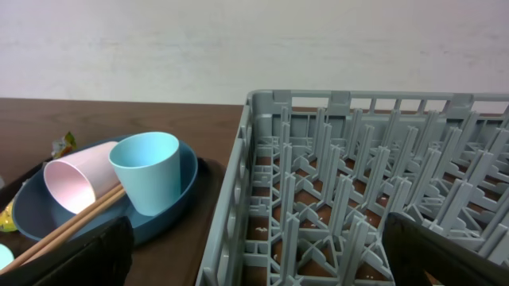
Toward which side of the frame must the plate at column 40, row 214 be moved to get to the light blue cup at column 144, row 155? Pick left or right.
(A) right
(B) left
(A) right
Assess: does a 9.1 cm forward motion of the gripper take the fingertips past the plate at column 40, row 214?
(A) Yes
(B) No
(B) No
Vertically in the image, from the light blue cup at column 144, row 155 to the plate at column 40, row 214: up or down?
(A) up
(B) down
(B) down
